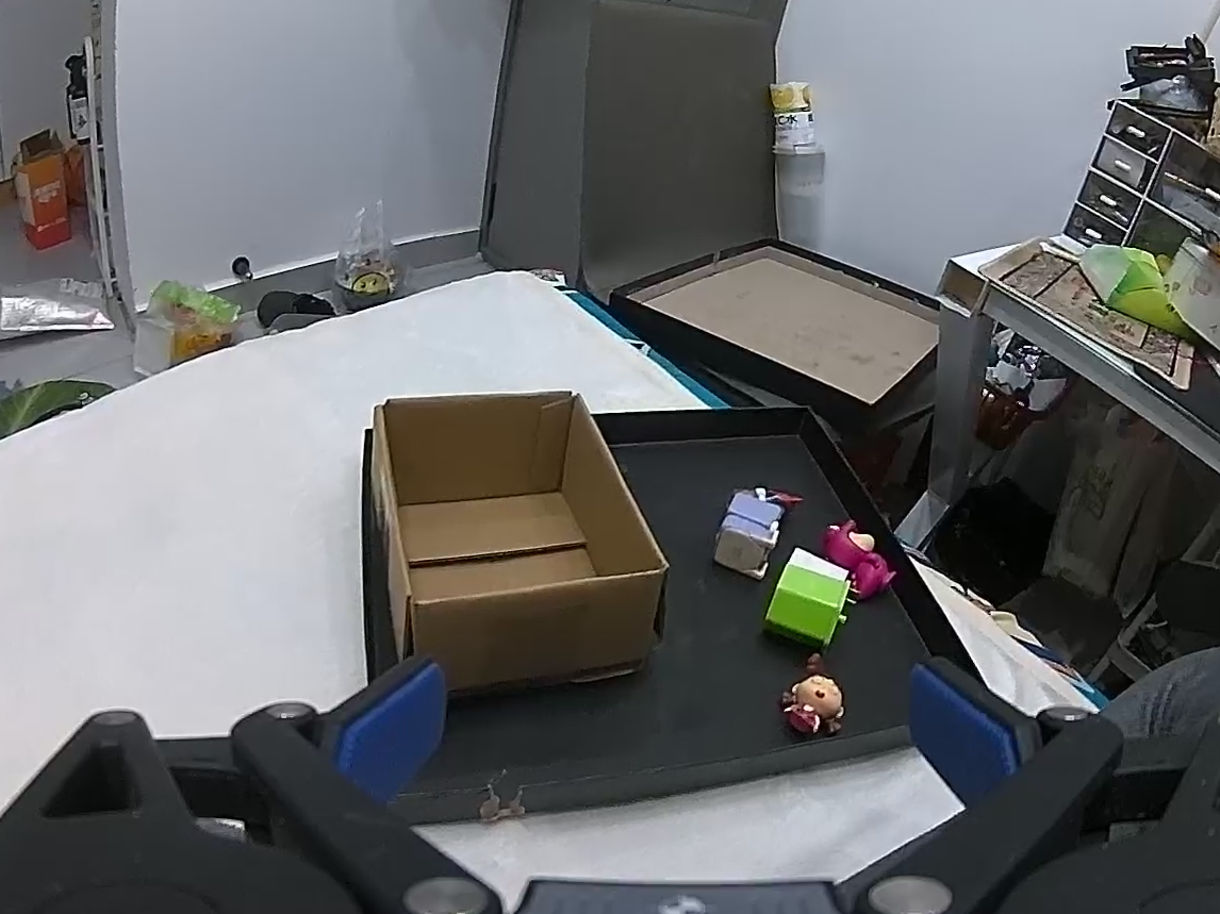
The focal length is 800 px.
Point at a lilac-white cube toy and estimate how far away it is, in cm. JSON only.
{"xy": [749, 531], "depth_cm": 60.2}
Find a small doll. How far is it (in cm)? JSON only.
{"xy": [813, 707], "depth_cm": 50.6}
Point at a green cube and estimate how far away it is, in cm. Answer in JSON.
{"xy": [805, 600], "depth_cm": 55.1}
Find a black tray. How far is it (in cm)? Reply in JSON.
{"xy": [688, 749], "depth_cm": 48.8}
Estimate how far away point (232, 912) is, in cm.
5.2
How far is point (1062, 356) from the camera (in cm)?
60.2
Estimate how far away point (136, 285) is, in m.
1.392
